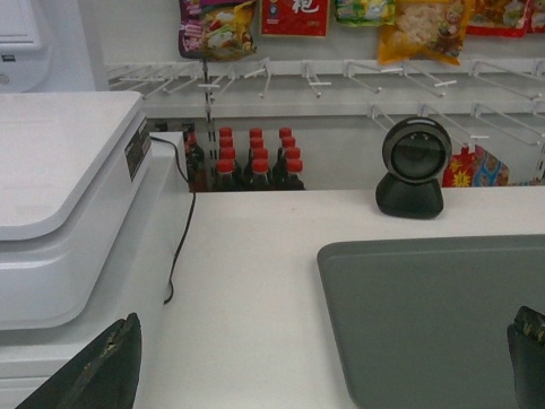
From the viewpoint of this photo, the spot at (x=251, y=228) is sixty-three centimetres away.
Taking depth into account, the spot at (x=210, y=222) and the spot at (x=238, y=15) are fifty-two centimetres apart.
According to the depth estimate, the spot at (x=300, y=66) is one hundred five centimetres from the camera.
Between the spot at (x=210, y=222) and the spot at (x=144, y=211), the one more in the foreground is the spot at (x=144, y=211).
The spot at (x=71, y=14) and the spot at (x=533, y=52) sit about one hundred centimetres from each other.
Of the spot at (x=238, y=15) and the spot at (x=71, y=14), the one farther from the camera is the spot at (x=238, y=15).
